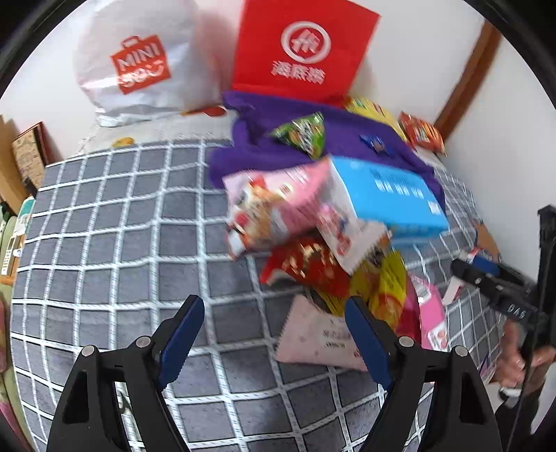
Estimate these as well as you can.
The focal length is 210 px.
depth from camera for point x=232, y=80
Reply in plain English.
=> The distance between the lens and point x=232, y=80 is 297 mm.
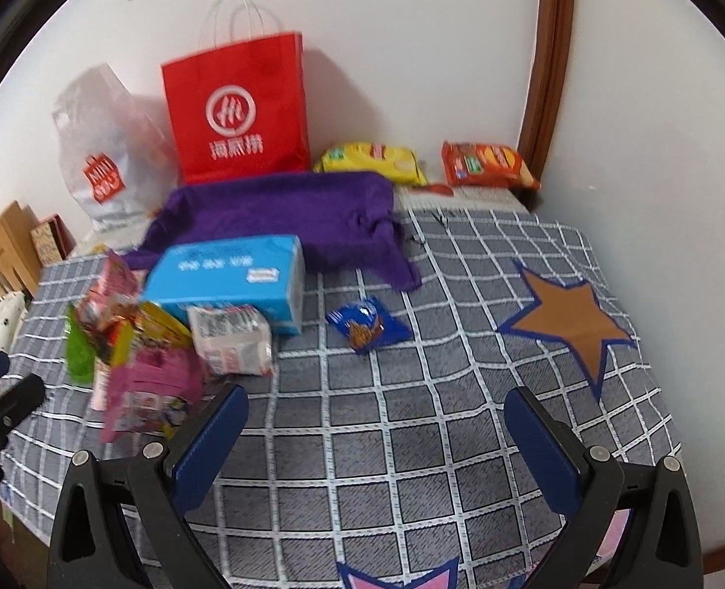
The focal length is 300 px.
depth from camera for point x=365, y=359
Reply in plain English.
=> The distance between the lens and point x=365, y=359 is 253 mm.
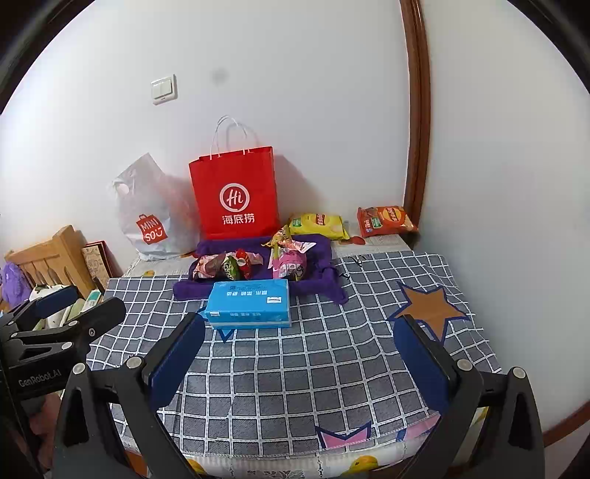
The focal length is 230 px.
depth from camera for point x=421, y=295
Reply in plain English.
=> The distance between the lens and point x=421, y=295 is 452 mm.
